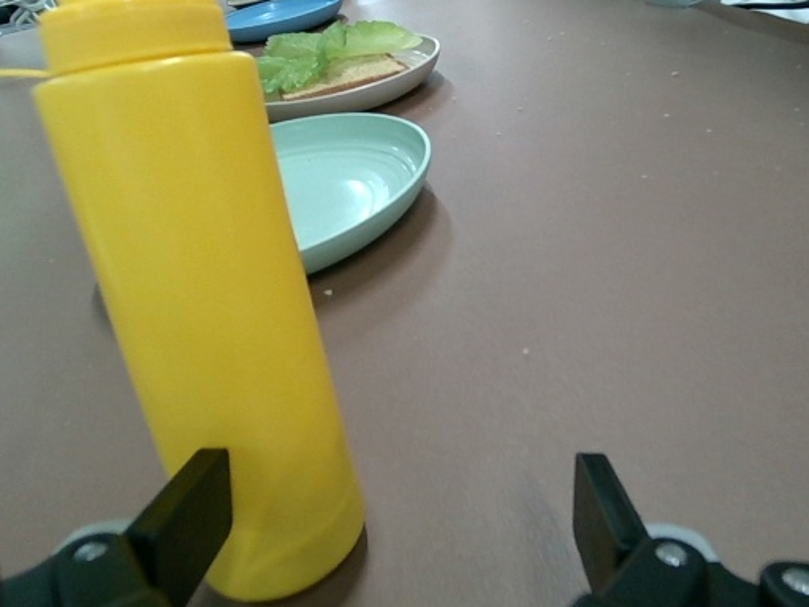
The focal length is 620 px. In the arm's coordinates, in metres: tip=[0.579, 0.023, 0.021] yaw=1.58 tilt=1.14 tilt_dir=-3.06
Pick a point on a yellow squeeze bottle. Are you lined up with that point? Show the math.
Yellow squeeze bottle: pixel (151, 106)
Going straight down, the gripper lands at: (430, 533)
Error right in the picture ≈ -0.026 m
Error up in the picture ≈ 0.003 m
Picture right, in the arm's axes = (cos(yaw), sin(yaw)) = (cos(1.58), sin(1.58)) = (-0.009, 1.000)
Picture up, in the arm's axes = (-sin(yaw), cos(yaw)) = (-1.000, -0.009)
Move = error right × picture right + error up × picture up = -0.026 × (-0.009, 1.000) + 0.003 × (-1.000, -0.009) = (-0.003, -0.026) m
New position = tip + move = (0.579, 0.023) + (-0.003, -0.026) = (0.576, -0.003) m
Distance to move = √((-0.003)² + (-0.026)²) = 0.026 m
Lined up (within 0.02 m)? 0.026 ≥ 0.02, so no
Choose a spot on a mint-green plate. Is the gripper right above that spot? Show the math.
Mint-green plate: pixel (352, 168)
Going straight down, the gripper lands at: (430, 533)
Error right in the picture ≈ -0.053 m
Error up in the picture ≈ 0.263 m
Picture right, in the arm's axes = (cos(yaw), sin(yaw)) = (cos(1.58), sin(1.58)) = (-0.009, 1.000)
Picture up, in the arm's axes = (-sin(yaw), cos(yaw)) = (-1.000, -0.009)
Move = error right × picture right + error up × picture up = -0.053 × (-0.009, 1.000) + 0.263 × (-1.000, -0.009) = (-0.263, -0.055) m
New position = tip + move = (0.579, 0.023) + (-0.263, -0.055) = (0.316, -0.032) m
Distance to move = √((-0.263)² + (-0.055)²) = 0.269 m
Lined up (within 0.02 m)? 0.269 ≥ 0.02, so no
